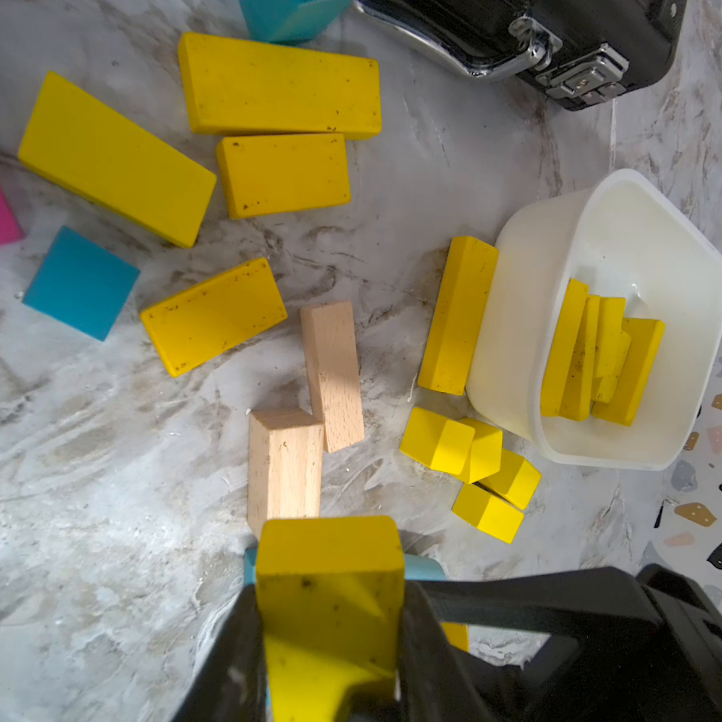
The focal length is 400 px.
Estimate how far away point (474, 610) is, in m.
0.113
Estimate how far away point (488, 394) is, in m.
0.254
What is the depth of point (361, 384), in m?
0.240
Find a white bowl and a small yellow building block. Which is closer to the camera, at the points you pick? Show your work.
White bowl: at (610, 236), depth: about 30.4 cm
Small yellow building block: at (229, 307), depth: about 17.8 cm
Comparison: 17.8 < 30.4
Answer: small yellow building block
